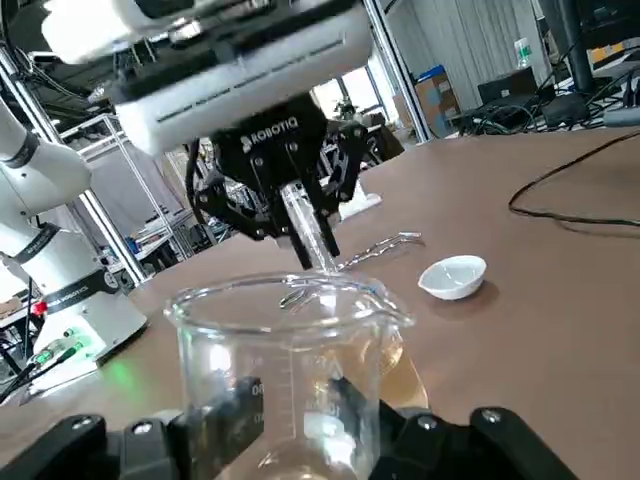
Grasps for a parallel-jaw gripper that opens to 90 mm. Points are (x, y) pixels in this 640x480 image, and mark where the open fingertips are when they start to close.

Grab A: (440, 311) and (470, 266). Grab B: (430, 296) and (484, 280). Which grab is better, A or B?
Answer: A

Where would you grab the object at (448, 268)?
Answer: [[415, 302], [501, 274]]

